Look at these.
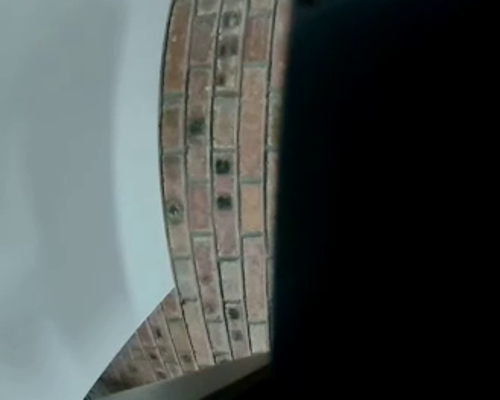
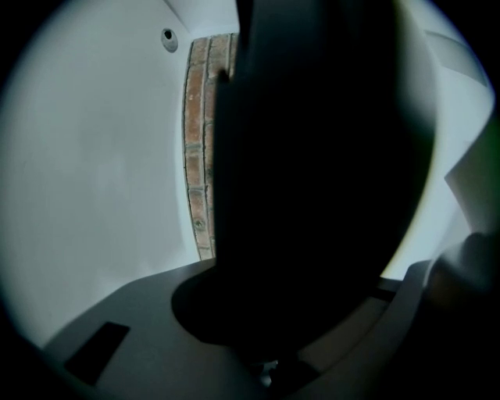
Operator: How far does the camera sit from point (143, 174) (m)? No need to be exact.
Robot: Its depth is about 0.21m.
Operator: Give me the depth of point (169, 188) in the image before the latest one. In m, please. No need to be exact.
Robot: It's roughly 0.65m from the lens.
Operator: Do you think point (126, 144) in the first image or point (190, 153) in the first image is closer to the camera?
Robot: Point (126, 144) in the first image is closer to the camera.
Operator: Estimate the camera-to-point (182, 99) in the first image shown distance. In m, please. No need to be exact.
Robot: Roughly 0.60m from the viewpoint.
